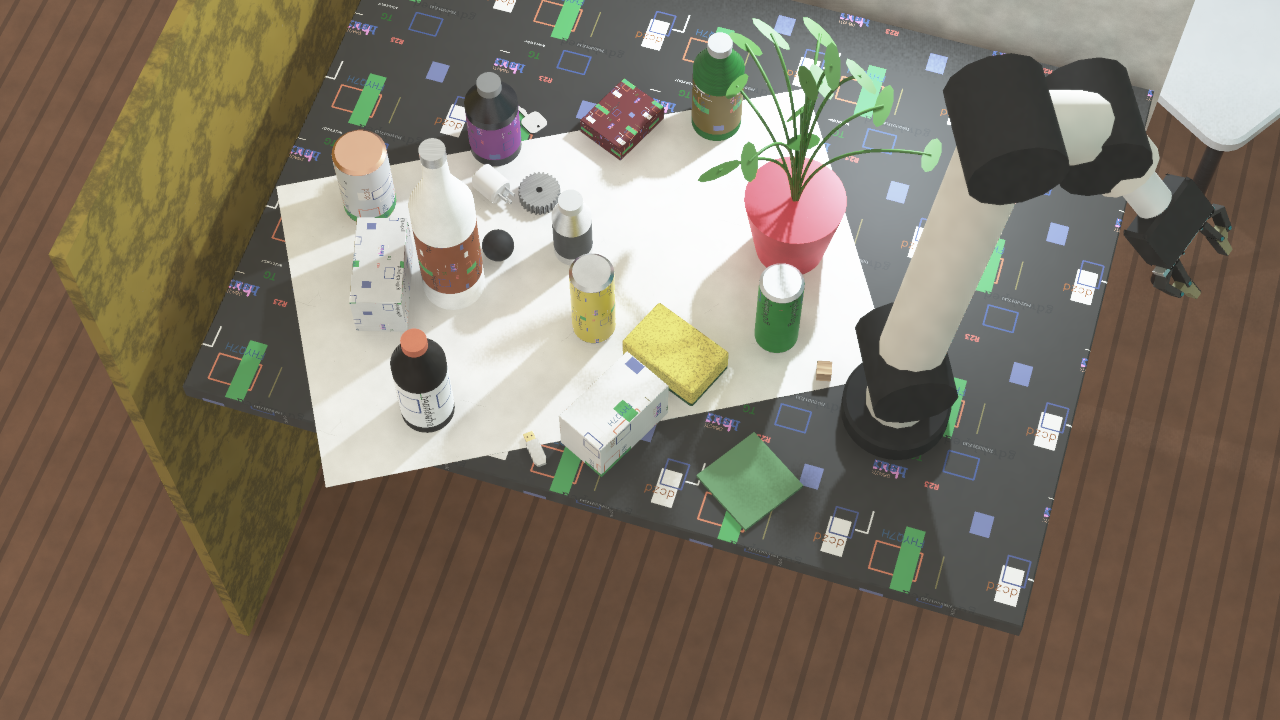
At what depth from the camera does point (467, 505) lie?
3.487 m

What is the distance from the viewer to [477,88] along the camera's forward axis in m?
2.599

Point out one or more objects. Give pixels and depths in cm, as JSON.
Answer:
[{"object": "block", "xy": [823, 370], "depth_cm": 255.0}, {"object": "plug", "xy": [535, 449], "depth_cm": 251.5}]

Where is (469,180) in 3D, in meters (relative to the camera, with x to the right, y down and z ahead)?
(-0.216, -0.227, 2.696)

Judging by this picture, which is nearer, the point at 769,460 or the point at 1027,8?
the point at 769,460

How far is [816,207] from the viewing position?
2547 millimetres

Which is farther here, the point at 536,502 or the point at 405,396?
the point at 536,502

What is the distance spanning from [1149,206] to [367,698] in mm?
1608

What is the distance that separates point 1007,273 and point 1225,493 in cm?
104.9

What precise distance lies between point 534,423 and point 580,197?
27.5 centimetres

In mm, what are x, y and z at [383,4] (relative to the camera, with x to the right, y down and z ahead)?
(-340, -471, 2823)

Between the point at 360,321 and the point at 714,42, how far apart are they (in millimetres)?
546

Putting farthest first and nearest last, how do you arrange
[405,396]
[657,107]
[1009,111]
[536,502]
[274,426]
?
[536,502], [274,426], [657,107], [405,396], [1009,111]

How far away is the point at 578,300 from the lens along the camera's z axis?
2499 mm

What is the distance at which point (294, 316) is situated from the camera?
2.608 metres

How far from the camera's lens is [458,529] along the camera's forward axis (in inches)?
136.54

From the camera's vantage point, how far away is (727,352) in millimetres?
2540

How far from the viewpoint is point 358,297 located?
253.6cm
